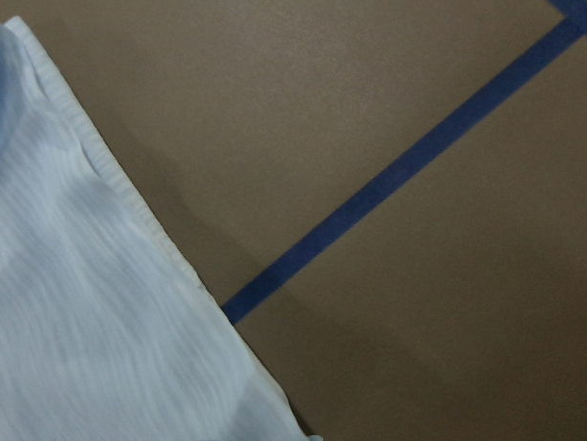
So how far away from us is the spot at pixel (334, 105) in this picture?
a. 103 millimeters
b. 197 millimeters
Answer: b. 197 millimeters
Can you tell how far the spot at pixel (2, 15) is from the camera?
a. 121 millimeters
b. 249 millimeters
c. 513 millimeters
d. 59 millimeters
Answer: b. 249 millimeters
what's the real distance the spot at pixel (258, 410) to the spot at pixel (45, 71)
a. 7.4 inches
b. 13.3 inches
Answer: a. 7.4 inches
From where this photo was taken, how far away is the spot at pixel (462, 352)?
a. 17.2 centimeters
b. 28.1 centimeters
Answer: a. 17.2 centimeters
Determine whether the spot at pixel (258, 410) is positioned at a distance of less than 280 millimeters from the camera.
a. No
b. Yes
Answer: b. Yes
